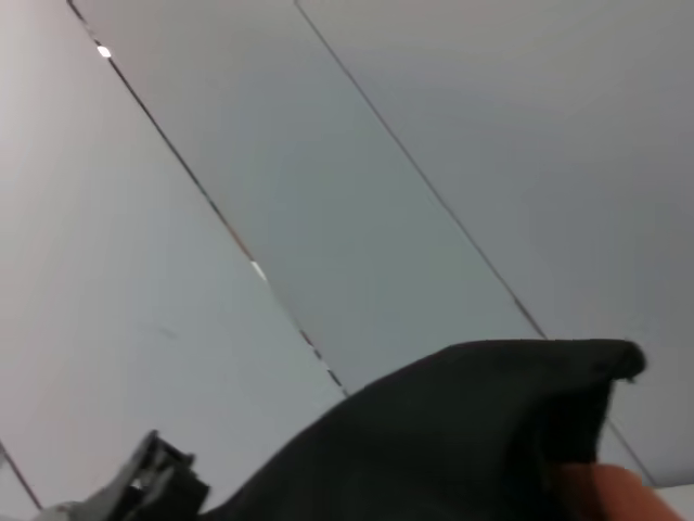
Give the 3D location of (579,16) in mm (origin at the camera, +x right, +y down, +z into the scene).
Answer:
(166, -181, 488)

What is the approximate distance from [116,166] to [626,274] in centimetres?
66.2

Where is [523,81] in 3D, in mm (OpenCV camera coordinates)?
(139, -149, 545)

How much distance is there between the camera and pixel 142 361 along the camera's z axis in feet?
2.77

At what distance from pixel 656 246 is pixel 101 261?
662 mm

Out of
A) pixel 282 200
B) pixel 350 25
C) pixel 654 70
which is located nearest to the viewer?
pixel 654 70

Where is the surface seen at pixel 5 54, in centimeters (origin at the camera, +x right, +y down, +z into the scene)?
(-45.3, -26.9, 86.0)

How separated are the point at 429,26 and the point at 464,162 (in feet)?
0.41

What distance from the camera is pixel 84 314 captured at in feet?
2.75

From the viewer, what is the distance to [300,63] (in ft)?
2.30

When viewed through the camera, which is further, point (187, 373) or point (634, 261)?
point (187, 373)

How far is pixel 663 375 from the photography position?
22.74 inches

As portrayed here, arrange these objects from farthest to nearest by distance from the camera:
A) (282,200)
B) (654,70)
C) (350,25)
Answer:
(282,200)
(350,25)
(654,70)

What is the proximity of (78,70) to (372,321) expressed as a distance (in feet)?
1.72

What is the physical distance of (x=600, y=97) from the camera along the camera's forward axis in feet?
1.68

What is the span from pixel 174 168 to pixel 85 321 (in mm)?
238

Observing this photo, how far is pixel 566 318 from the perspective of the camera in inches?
24.18

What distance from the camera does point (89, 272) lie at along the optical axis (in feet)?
2.80

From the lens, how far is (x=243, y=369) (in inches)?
34.98

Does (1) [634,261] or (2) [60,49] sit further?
(2) [60,49]

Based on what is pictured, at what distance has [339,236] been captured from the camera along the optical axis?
2.508 ft

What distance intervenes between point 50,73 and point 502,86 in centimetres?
62.5
